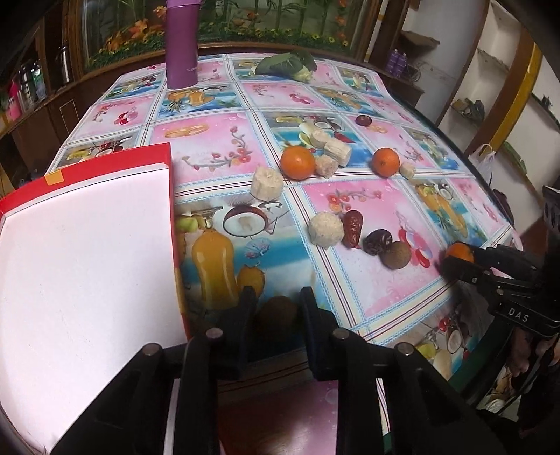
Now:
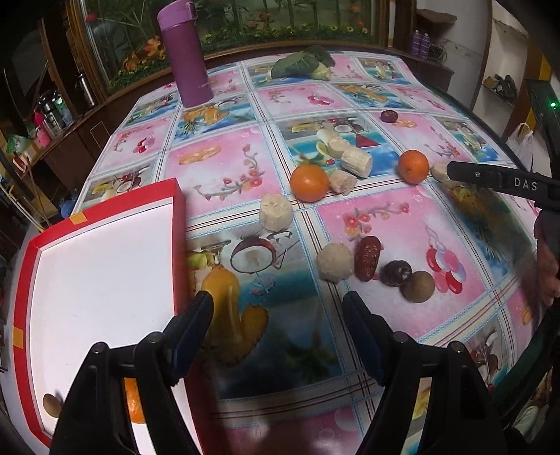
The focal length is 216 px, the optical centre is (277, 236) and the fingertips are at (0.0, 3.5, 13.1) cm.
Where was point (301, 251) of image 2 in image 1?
[291, 220]
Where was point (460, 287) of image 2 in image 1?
[428, 263]
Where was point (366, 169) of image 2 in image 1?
[346, 159]
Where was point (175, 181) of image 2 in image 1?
[169, 146]
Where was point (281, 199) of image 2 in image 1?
[273, 172]
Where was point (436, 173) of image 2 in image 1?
[405, 171]
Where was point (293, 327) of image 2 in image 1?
[289, 288]
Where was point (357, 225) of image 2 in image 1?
[339, 203]
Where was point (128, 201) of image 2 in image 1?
[114, 163]
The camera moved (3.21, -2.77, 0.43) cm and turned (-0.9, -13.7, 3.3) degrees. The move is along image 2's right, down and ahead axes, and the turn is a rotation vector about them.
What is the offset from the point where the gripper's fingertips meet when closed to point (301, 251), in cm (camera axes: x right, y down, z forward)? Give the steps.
In image 1: (291, 220)
Lens distortion: small
Corrected for the turn = (291, 220) rotated by (0.9, 13.7, -3.3) degrees = (344, 213)
Parallax in x = 344 − 301 = 43 px
Pixels from centre = 344 − 277 = 67 px
Depth = (focal length × move right − pixels from centre × move ahead) / parallax = (216 × 3.21 − 67 × 0.43) / 43 = (693.36 − 28.81) / 43 = 664.55 / 43 = 15.5 cm
Right of the camera = (x − centre x) × depth / focal length = (301 − 277) × 15.5 / 216 = 1.7 cm
Down from the camera = (y − centre y) × depth / focal length = (251 − 236) × 15.5 / 216 = 1.1 cm
From the fingertips = (right, down, depth) − fingertips = (1.7, 1.1, 15.5) − (0.0, 3.5, 13.1) = (1.7, -2.4, 2.4) cm
Would the fingertips close on that exact spot? no
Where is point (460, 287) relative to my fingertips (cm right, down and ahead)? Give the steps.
In image 1: (428, 263)
Lens distortion: too large to triangulate
Depth ≈ 12.4 cm
Right of the camera ≈ 14.7 cm
Down from the camera ≈ 4.1 cm
From the fingertips = (right, down, depth) − fingertips = (14.7, 4.1, 12.4) − (0.0, 3.5, 13.1) = (14.7, 0.6, -0.7) cm
Would the fingertips close on that exact spot? no
